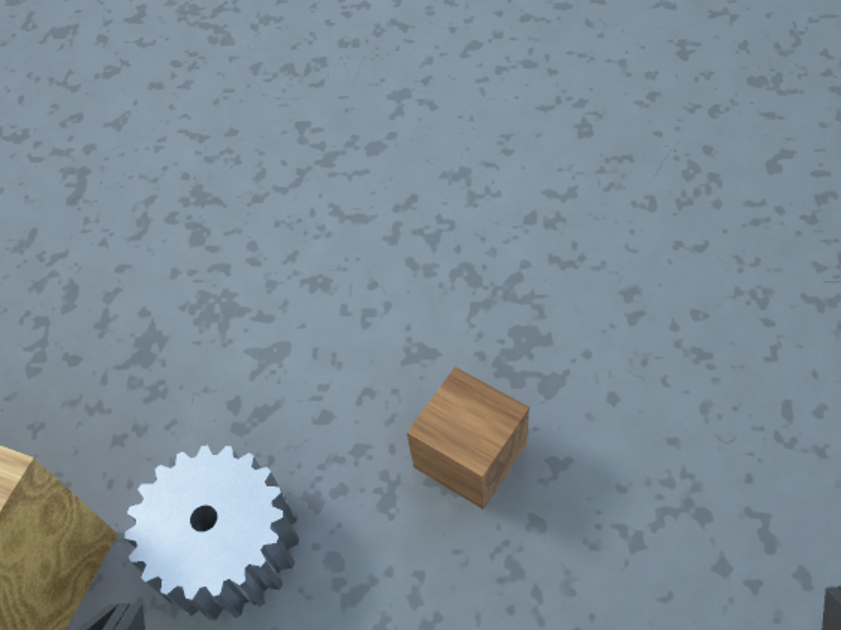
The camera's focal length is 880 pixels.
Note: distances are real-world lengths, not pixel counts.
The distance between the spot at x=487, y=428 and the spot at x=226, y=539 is 0.080 m.
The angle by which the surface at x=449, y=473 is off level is 90°.
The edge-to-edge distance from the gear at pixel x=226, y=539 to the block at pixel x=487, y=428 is 0.040 m.
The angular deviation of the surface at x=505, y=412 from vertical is 90°.
